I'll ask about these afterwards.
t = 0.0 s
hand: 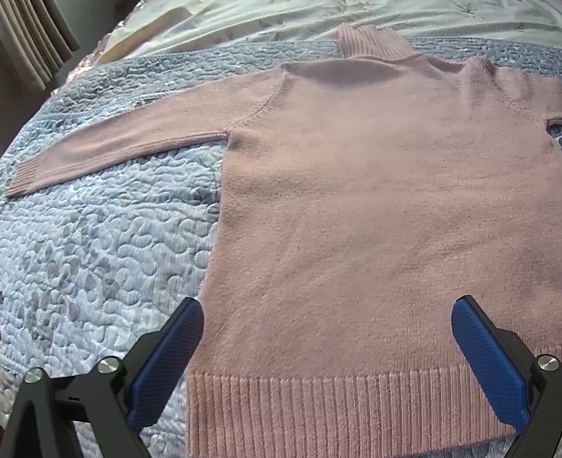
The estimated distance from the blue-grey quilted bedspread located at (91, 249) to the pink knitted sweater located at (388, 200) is thirty-six centimetres.
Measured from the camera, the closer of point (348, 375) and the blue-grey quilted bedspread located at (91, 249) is point (348, 375).
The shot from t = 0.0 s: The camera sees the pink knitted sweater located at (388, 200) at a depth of thirty-one centimetres.
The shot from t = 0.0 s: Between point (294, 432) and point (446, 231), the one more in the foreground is point (294, 432).
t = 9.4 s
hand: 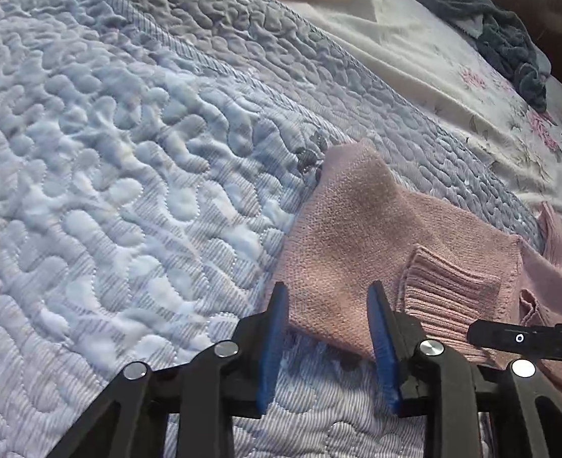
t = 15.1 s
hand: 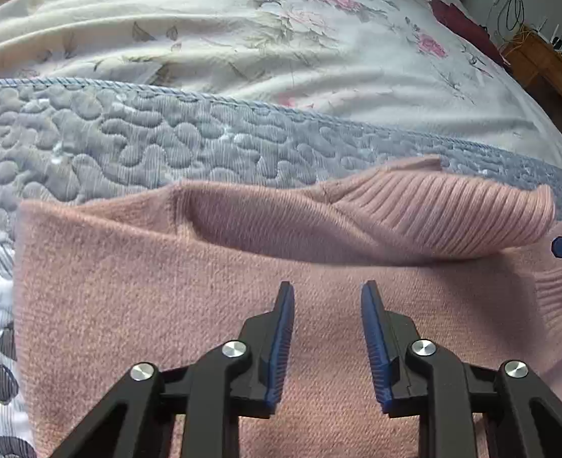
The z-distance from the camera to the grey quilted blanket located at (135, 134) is twenty centimetres.
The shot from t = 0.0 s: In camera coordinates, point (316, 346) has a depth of twenty-five centimetres.
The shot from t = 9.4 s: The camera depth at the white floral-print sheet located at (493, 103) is fifty-two centimetres.
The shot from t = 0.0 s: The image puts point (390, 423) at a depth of twenty centimetres.
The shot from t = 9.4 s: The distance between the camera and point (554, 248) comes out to thirty-two centimetres.
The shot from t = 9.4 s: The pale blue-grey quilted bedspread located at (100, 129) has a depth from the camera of seventeen centimetres.
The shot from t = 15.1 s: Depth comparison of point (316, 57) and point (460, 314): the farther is point (316, 57).
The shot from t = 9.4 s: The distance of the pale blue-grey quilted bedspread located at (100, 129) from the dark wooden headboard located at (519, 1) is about one hundred seventy centimetres.
